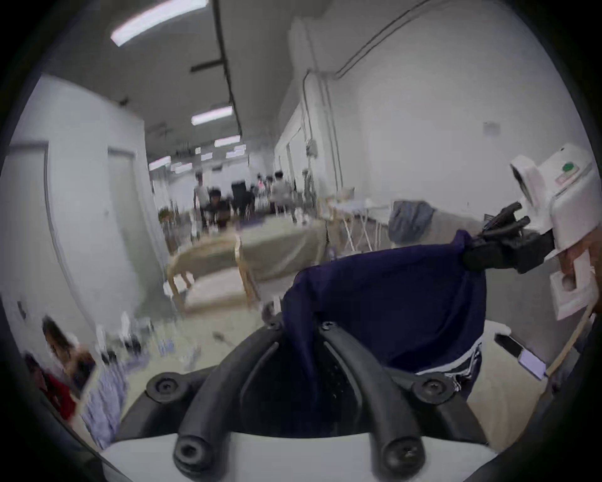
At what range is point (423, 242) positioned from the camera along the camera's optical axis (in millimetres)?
782

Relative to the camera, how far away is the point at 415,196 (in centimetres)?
217.5

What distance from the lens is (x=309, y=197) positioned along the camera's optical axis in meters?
3.995

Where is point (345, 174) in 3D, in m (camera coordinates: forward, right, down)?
(3.491, 0.928, -1.408)

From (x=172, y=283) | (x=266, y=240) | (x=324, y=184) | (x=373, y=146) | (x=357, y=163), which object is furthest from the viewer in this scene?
(x=324, y=184)

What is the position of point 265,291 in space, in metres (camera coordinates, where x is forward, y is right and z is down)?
(1.934, -0.405, 0.565)

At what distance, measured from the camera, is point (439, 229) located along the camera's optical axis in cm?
66.1

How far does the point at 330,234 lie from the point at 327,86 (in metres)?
3.256

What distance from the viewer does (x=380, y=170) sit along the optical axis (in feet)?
9.113

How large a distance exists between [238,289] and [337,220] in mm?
1694

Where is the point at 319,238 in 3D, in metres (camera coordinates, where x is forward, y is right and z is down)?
(2.042, 0.207, -0.037)

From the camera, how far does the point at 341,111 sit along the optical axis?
3026 millimetres

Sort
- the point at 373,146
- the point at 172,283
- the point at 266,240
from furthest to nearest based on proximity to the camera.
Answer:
the point at 373,146 > the point at 266,240 > the point at 172,283

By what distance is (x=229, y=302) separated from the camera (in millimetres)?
1053

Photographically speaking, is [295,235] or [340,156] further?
[340,156]

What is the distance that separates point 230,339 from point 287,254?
131.9 centimetres

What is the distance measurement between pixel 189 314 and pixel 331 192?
3337 mm

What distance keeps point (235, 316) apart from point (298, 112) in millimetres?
4858

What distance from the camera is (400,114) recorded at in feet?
6.003

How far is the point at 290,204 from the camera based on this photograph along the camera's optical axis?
4002mm

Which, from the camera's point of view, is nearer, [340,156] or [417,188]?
[417,188]

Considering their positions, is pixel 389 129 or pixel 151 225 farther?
pixel 151 225

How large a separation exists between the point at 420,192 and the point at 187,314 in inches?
114.90
